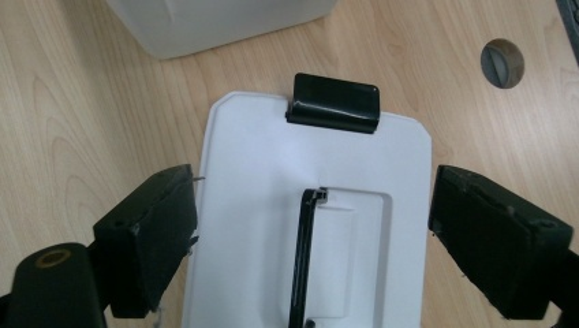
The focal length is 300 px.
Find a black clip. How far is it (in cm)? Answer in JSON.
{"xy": [333, 103], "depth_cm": 21.2}
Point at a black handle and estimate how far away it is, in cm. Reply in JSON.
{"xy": [303, 257], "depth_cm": 17.6}
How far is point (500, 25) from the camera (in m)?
0.29
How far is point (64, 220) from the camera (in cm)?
21.2
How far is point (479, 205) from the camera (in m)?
0.07
